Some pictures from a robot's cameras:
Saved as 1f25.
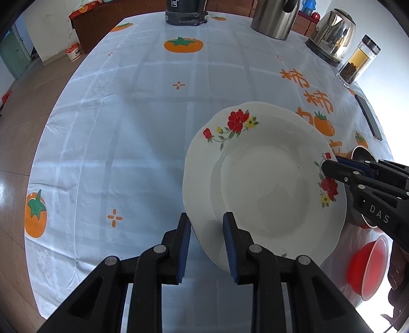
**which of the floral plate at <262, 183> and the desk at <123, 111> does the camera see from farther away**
desk

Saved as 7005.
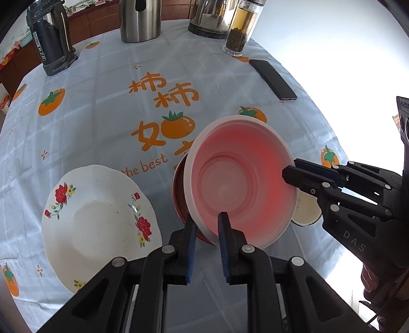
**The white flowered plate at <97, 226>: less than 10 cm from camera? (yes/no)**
no

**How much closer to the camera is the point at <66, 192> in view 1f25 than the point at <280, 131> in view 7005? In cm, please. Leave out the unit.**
13.6

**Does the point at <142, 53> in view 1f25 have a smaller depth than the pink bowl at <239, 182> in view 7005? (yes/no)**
no

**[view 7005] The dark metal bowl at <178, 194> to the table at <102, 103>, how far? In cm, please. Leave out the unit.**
24.8

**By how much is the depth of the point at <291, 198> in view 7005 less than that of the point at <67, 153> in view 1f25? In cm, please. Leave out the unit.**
4.8

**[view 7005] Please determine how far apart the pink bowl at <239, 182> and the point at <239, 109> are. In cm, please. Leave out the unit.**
18.6

